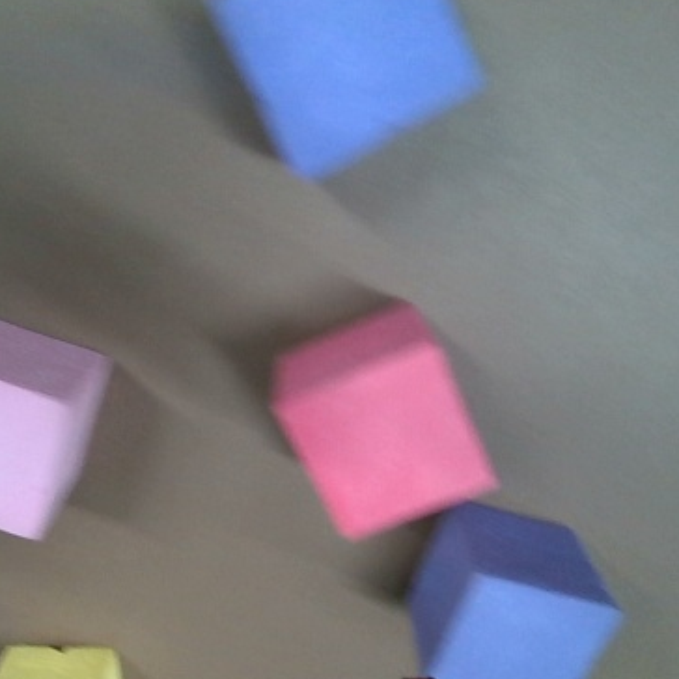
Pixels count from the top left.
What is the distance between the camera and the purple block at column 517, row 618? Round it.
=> 29 centimetres
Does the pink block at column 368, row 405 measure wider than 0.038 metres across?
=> Yes
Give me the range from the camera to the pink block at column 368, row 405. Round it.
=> 25 centimetres
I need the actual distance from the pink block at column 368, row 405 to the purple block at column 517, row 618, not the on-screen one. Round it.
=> 11 centimetres
